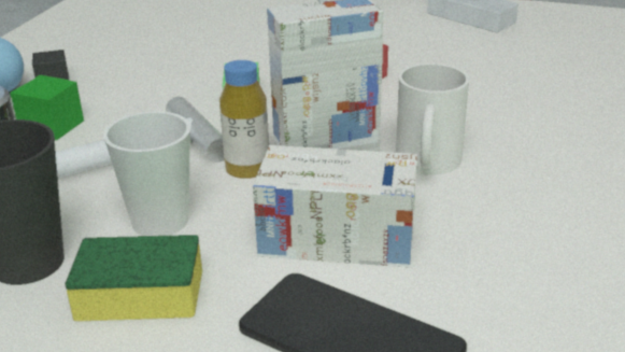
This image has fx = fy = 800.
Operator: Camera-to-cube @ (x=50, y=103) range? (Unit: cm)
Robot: approx. 82.1 cm
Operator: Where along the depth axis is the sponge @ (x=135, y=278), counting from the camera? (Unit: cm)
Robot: approx. 58.6 cm
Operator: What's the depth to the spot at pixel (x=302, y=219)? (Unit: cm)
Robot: approx. 63.7 cm
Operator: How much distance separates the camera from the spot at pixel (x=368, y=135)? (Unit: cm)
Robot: approx. 71.4 cm
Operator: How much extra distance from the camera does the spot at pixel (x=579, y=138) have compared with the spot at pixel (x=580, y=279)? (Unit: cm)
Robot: approx. 19.8 cm
